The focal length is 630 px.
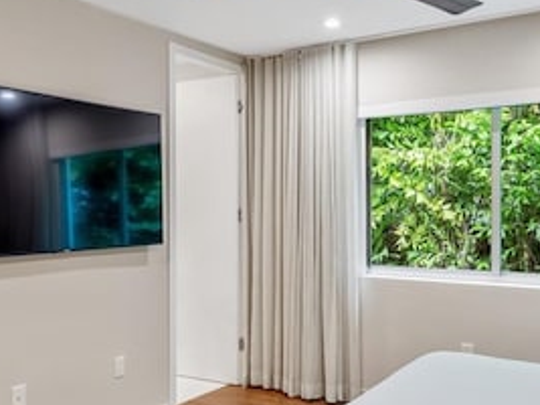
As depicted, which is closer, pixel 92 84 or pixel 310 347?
pixel 92 84

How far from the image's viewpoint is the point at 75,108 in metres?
3.35

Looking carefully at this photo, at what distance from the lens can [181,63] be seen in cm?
452

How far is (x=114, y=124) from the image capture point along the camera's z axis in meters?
3.57

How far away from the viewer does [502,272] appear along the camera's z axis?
3980mm

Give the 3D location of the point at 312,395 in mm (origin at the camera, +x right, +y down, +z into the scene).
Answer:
(299, 1353, 4348)

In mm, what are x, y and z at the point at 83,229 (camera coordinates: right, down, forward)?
(-988, 151, 3397)

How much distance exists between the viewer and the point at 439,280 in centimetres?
411

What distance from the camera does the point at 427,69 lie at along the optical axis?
4.10 meters

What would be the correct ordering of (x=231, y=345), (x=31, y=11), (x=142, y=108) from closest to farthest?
(x=31, y=11), (x=142, y=108), (x=231, y=345)

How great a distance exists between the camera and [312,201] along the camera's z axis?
4408mm

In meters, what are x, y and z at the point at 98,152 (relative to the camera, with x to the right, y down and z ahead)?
(-0.93, -0.26, 3.48)

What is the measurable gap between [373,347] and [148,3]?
8.49ft

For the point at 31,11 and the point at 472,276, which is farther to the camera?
the point at 472,276

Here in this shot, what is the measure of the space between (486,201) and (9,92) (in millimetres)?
2853

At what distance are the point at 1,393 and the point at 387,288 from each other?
2.44 metres

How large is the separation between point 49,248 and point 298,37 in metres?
2.10

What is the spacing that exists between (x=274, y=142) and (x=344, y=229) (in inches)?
33.3

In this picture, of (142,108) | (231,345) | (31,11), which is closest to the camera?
(31,11)

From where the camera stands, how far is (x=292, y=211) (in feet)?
14.8

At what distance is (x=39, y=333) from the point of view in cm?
321

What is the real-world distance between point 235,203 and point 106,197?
1405 millimetres
